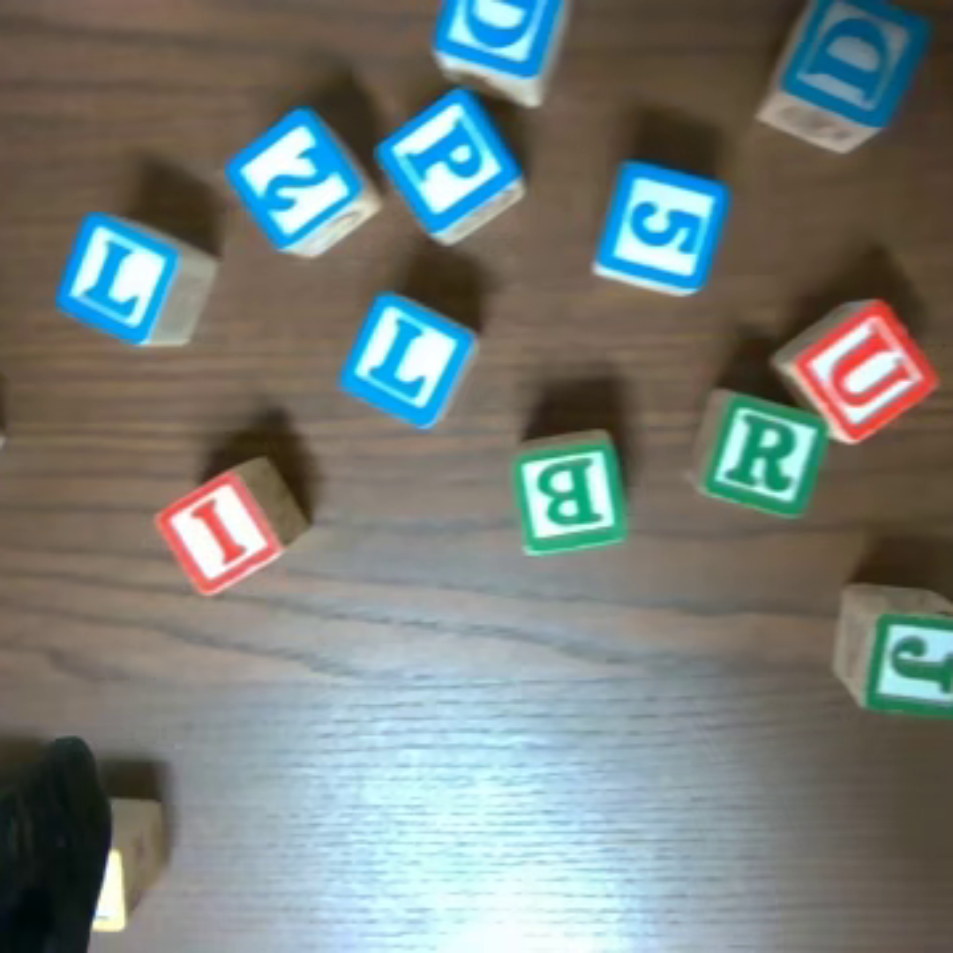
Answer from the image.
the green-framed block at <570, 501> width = 0.03m
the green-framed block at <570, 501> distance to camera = 0.25m
